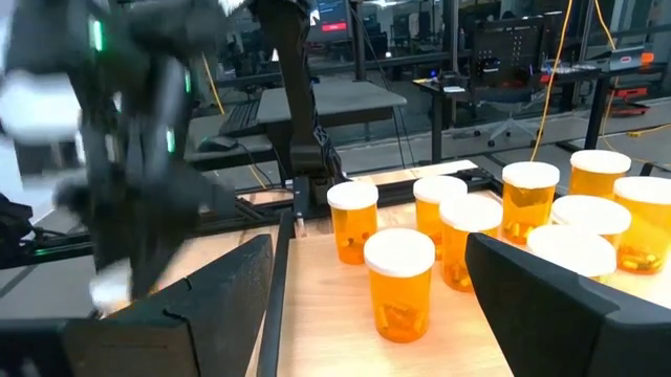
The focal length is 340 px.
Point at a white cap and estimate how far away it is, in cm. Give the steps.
Position in the image: (399, 249)
Edge pixels: (364, 252), (434, 252)
Size in the image = 434 - 364 = 70 px
Physical size ~ 4.5 cm
Depth = focal length * physical size / size in the image = 340 * 4.5 / 70 = 21.9 cm
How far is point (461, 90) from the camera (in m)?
2.407
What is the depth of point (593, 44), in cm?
363.2
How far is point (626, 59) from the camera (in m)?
2.447
